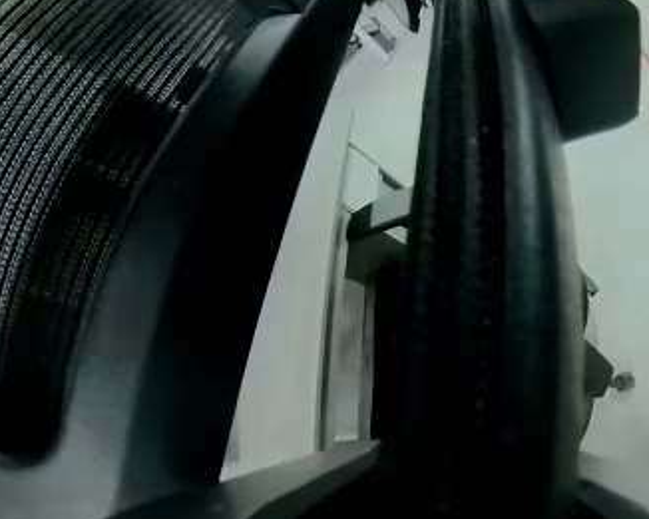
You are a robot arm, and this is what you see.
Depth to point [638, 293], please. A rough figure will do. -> 60 centimetres or so.
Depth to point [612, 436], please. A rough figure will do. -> 52 centimetres or so.
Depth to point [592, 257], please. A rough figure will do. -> 76 centimetres or so.
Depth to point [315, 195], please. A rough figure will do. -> 87 centimetres or so.
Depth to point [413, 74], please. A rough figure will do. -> 219 centimetres or so.
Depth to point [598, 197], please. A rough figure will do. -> 80 centimetres or so.
